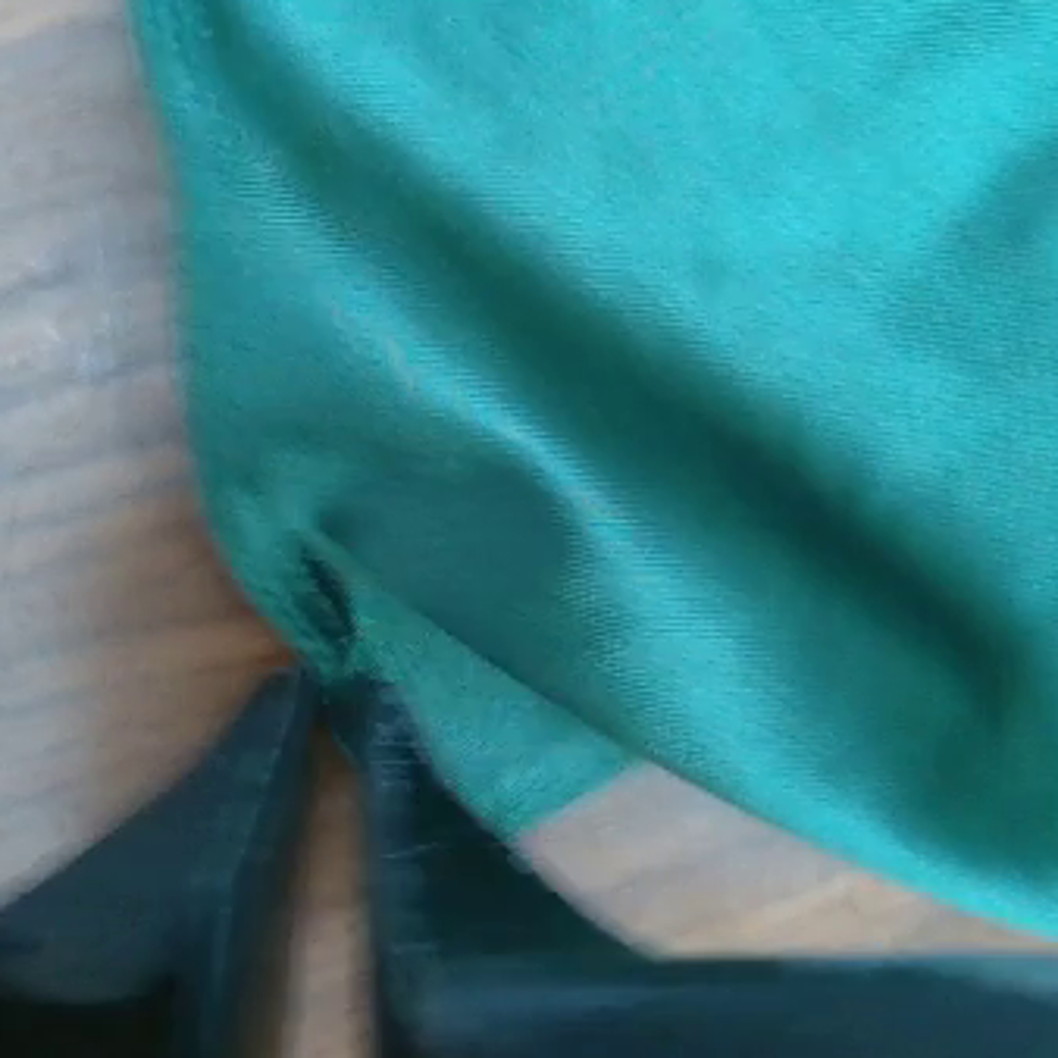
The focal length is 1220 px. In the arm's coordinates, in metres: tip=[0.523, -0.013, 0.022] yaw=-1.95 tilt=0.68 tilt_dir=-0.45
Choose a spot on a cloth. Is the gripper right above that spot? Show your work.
Cloth: pixel (780, 192)
Spot straight below the gripper: (334, 690)
Error right in the image: about 0.052 m
Error up in the image: about 0.062 m
Image right, in the arm's axes = (cos(yaw), sin(yaw)) = (cos(-1.95), sin(-1.95)) = (-0.370, -0.929)
Image up, in the arm's axes = (-sin(yaw), cos(yaw)) = (0.929, -0.370)
Move = error right * image right + error up * image up = 0.052 * (-0.370, -0.929) + 0.062 * (0.929, -0.370) = (0.038, -0.071) m
Goal = tip + move = (0.523, -0.013) + (0.038, -0.071) = (0.561, -0.084) m
Length of the move = sqrt(0.038^2 + (-0.071)^2) = 0.081 m
Lined up (within 0.02 m)? 0.081 >= 0.02, so no
